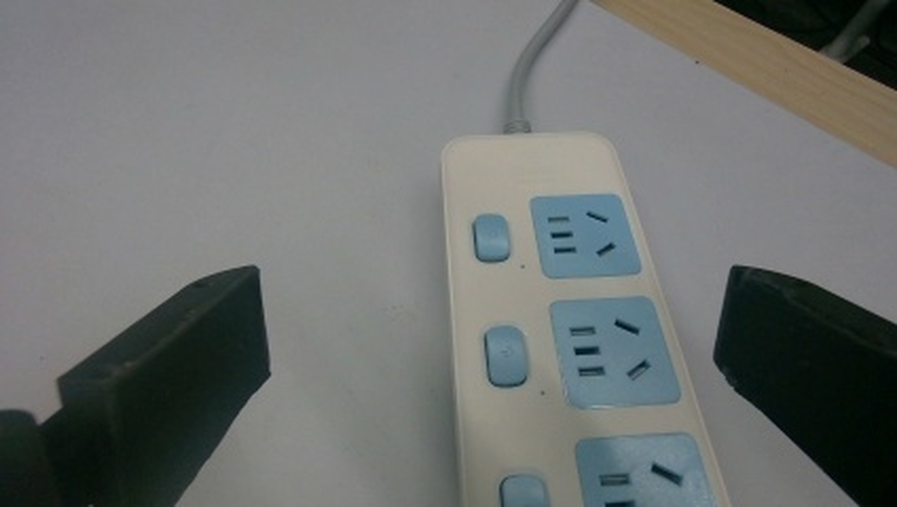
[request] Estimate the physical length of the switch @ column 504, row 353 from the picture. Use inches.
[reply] 0.7 inches
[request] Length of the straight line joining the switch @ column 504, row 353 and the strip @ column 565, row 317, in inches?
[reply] 0.9 inches
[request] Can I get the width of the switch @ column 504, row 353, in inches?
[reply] 0.4 inches
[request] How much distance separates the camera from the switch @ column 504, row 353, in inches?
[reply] 5.4 inches
